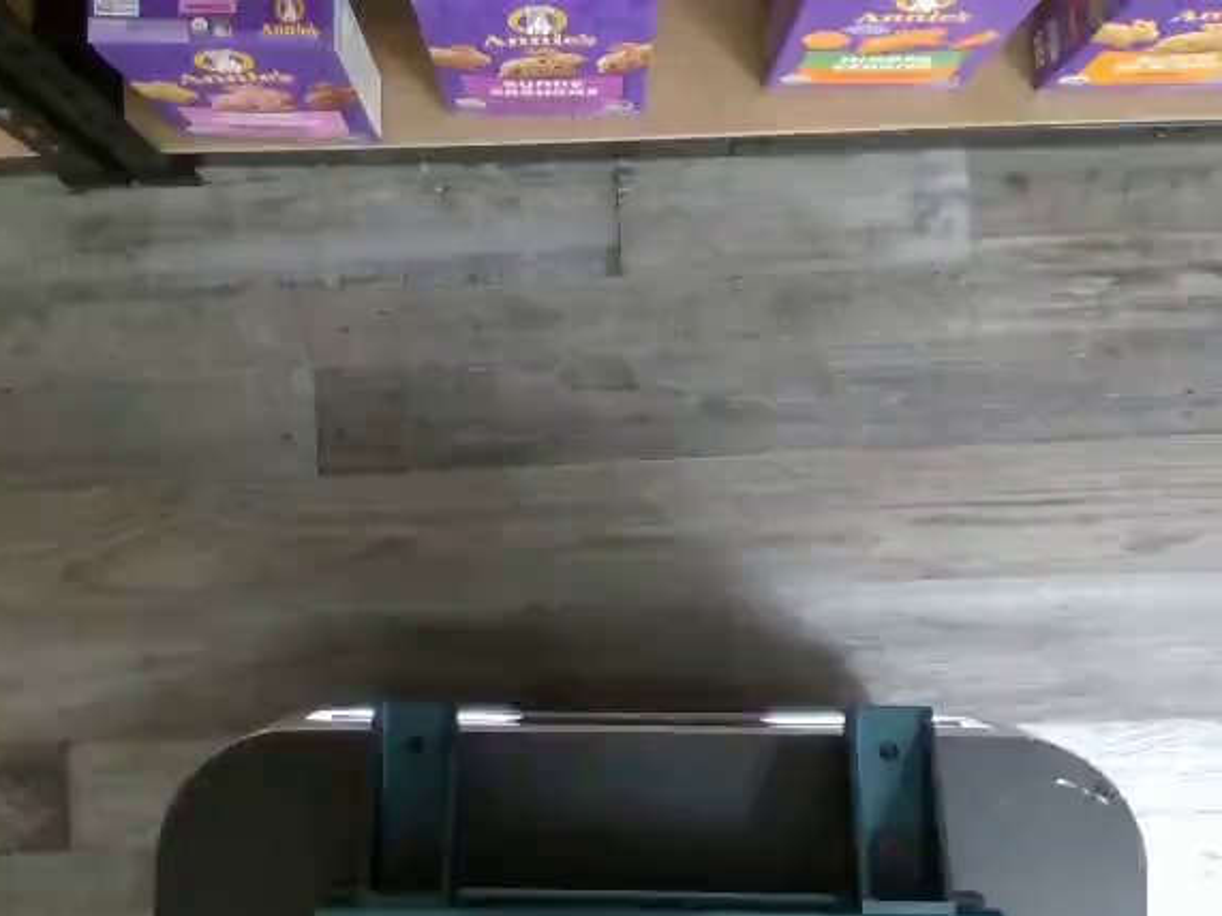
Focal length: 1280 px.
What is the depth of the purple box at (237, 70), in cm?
82.0
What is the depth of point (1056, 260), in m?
0.984
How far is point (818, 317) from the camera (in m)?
0.986
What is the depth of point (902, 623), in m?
0.983
